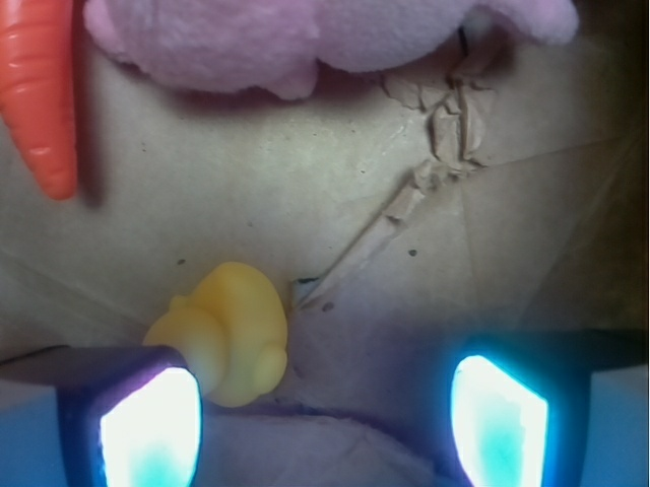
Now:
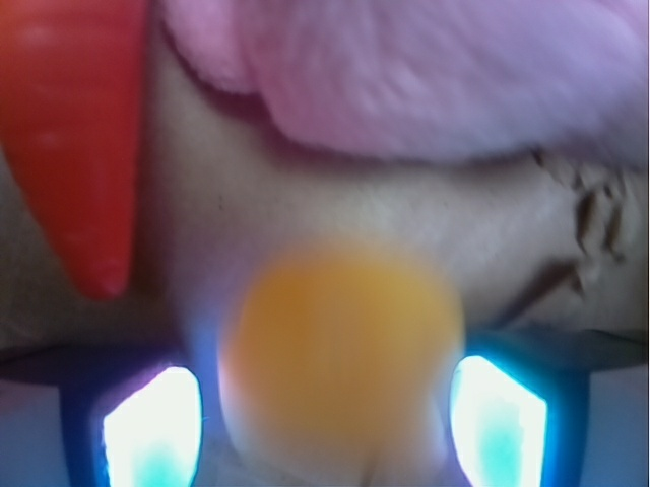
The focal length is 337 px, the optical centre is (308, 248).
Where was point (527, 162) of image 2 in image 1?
[378, 95]
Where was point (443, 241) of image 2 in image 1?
[316, 163]
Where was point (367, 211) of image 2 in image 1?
[252, 144]
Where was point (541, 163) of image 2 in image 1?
[389, 94]
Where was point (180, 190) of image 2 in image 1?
[113, 140]
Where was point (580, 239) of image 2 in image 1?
[434, 153]
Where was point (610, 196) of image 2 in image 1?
[451, 113]
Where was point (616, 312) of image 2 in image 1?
[488, 215]
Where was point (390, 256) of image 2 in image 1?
[276, 177]
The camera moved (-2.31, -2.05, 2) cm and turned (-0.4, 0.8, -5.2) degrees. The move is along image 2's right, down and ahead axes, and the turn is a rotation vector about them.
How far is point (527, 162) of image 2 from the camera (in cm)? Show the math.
In image 1: (378, 95)
Lens distortion: too large to triangulate
Depth: about 6.3 cm
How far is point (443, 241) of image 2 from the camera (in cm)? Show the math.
In image 1: (316, 163)
Lens distortion: small
Corrected for the turn = (316, 163) rotated by (0.4, -0.8, 5.2) degrees = (319, 161)
Shift in x = 319 - 443 = -124 px
Pixels from centre = 319 - 308 = 11 px
Depth = (focal length * move right - pixels from centre * move ahead) / shift = (337 * (-2.31) - 11 * 2) / (-124) = (-778.47 - 22) / (-124) = -800.47 / (-124) = 6.5 cm
